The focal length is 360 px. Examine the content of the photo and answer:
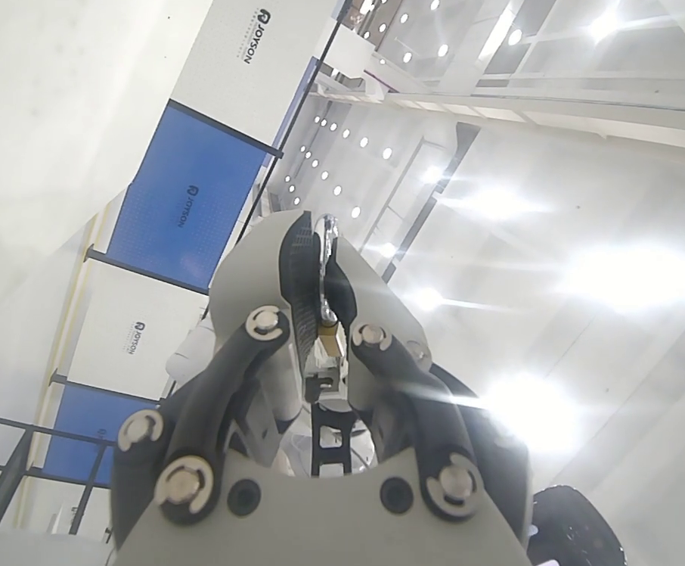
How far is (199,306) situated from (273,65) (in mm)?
2435

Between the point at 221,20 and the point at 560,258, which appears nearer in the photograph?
the point at 221,20

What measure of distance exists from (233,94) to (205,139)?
0.448 m

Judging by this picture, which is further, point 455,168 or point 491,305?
point 455,168

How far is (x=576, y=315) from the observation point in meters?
4.538

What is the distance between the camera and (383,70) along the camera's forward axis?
22.898 ft

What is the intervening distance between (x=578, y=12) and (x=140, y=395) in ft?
24.151

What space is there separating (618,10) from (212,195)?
5.131 meters

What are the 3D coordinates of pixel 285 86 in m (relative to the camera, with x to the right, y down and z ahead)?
(-0.467, -1.606, 2.806)

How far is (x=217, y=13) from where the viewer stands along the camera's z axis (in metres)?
2.483

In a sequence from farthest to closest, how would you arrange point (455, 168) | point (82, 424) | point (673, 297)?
point (455, 168)
point (82, 424)
point (673, 297)

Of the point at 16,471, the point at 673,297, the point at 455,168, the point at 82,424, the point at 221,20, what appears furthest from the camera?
the point at 455,168

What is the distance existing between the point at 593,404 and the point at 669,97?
361.0cm

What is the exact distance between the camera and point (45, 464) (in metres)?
4.533

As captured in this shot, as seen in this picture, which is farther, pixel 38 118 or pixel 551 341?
pixel 551 341

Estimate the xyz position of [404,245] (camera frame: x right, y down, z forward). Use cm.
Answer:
(113.3, -69.2, 665.3)

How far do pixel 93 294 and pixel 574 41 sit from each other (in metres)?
6.571

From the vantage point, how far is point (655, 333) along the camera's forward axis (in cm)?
401.9

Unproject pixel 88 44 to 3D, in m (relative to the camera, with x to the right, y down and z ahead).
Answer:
(-0.167, -0.155, 0.211)

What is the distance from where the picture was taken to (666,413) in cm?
399.5

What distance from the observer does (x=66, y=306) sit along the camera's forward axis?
343.6cm

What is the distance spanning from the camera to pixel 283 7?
2.523 m

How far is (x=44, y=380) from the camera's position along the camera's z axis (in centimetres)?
361.9
